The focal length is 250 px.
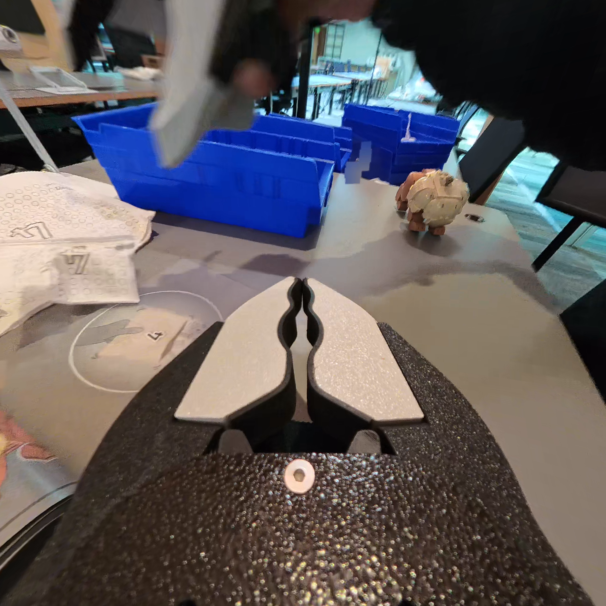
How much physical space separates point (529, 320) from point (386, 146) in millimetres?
600

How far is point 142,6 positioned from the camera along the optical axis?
0.485 ft

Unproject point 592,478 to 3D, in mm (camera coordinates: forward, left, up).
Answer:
(168, -192, -116)

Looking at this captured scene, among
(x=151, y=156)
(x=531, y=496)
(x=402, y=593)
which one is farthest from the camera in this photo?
(x=151, y=156)

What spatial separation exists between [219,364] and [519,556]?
0.07 m

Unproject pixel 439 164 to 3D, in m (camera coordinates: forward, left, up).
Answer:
(0.745, -0.399, 0.406)

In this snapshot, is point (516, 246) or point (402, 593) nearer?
point (402, 593)

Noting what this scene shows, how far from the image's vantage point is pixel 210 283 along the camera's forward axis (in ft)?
0.87

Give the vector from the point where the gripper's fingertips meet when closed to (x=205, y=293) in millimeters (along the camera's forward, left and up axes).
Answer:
(110, 96, -2)

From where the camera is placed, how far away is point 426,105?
3766mm

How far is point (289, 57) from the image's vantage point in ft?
0.45

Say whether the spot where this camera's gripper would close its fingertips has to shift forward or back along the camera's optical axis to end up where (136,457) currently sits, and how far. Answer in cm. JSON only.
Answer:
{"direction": "back", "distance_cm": 8.7}

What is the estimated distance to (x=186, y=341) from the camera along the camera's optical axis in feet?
0.68

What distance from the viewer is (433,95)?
3.85 meters

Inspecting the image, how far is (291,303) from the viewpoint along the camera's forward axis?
0.342ft

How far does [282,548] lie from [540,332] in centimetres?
33.6

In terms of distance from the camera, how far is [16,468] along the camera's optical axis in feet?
0.37

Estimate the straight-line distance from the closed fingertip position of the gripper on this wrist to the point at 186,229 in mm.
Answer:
260

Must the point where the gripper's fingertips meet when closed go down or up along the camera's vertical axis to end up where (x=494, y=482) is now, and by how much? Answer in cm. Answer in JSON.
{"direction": "down", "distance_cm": 4.8}

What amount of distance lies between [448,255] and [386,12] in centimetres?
27.2

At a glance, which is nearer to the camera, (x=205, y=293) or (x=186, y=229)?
(x=205, y=293)

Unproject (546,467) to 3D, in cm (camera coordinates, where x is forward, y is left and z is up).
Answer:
(17.0, -16.3, -11.0)

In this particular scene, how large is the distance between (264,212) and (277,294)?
0.817 ft

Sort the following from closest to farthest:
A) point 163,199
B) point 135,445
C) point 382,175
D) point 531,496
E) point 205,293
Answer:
point 135,445, point 531,496, point 205,293, point 163,199, point 382,175

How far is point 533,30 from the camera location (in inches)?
6.82

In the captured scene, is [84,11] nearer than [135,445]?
No

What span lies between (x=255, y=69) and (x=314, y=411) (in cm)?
15.8
